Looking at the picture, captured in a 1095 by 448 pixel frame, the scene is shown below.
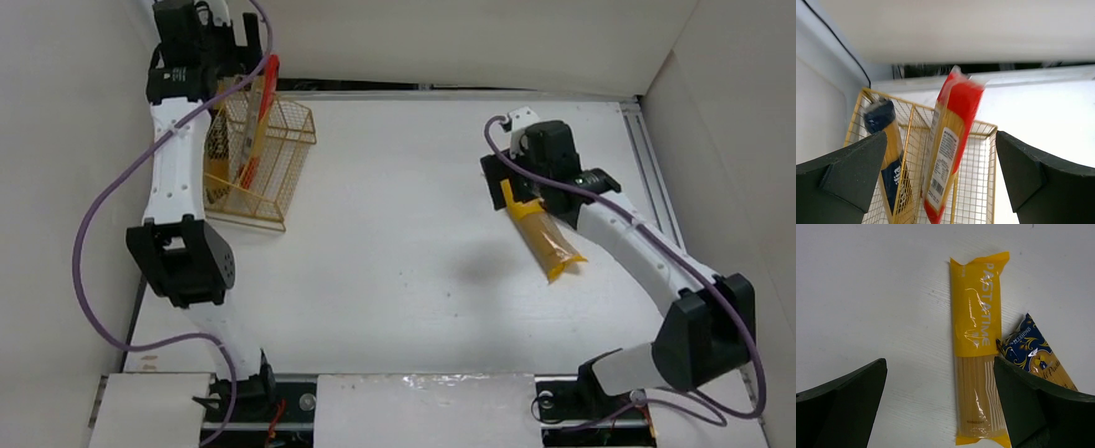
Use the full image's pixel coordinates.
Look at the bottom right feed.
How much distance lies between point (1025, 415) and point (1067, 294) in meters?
0.32

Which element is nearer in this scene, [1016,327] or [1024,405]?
[1024,405]

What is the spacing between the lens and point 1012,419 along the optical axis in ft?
0.36

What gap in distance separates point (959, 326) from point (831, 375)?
0.706 ft

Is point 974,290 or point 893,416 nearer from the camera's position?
point 974,290

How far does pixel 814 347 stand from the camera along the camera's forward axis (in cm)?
28.3

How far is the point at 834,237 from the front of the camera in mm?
280

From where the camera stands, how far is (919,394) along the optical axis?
30.4 centimetres

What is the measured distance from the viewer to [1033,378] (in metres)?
0.10

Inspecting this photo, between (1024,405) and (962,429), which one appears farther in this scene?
(962,429)

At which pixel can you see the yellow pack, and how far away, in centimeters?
(977, 364), 27.9 centimeters

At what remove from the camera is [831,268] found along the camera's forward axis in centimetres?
28.2

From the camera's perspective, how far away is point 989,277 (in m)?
0.27

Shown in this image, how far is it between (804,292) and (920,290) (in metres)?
0.18

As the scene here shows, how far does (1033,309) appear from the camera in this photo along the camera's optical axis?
1.050ft

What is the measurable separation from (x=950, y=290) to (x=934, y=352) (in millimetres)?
105

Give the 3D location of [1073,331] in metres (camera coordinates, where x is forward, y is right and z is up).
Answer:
(0.331, 0.231, 0.010)

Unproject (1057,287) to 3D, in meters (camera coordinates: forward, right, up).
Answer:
(0.324, 0.197, 0.088)
